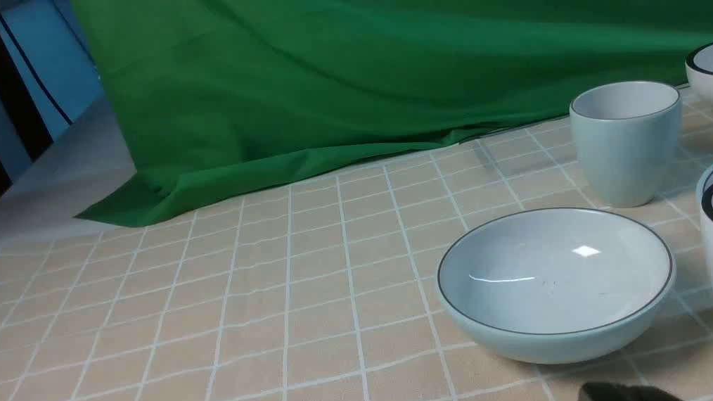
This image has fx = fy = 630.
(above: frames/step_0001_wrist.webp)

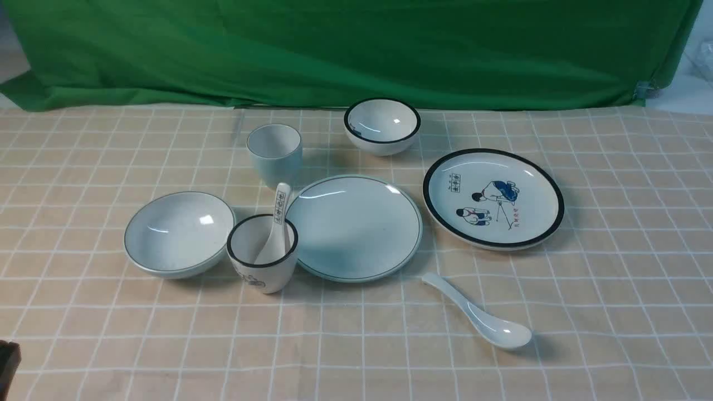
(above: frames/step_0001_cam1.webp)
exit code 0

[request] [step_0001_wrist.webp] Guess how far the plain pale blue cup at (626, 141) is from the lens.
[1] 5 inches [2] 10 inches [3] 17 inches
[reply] [3]
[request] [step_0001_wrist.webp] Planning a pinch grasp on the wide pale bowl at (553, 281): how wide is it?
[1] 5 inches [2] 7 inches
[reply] [1]
